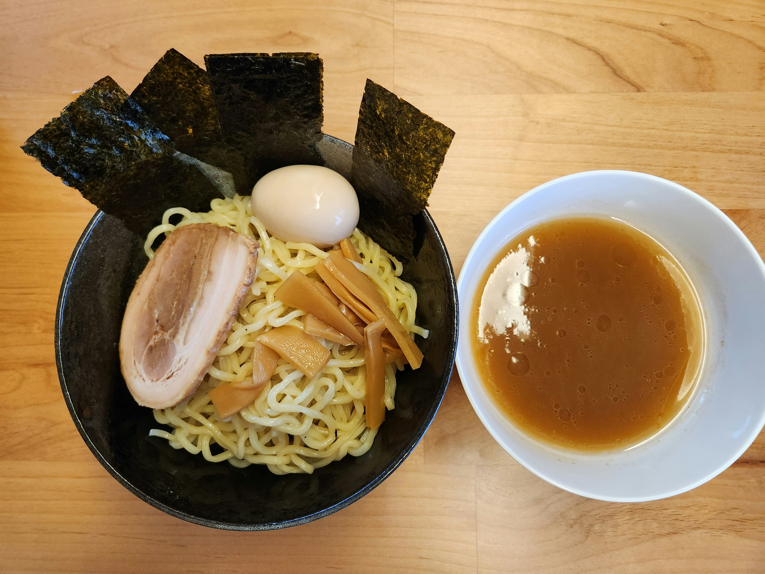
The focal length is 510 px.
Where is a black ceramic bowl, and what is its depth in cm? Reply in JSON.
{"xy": [193, 473], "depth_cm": 26.7}
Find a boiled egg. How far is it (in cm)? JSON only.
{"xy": [306, 204], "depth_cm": 26.5}
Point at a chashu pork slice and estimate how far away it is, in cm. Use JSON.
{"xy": [183, 311], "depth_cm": 27.0}
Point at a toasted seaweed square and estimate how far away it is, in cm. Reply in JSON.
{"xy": [119, 157], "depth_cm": 25.8}
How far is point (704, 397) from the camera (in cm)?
28.5
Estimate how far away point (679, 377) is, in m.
0.289
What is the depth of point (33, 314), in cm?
31.2
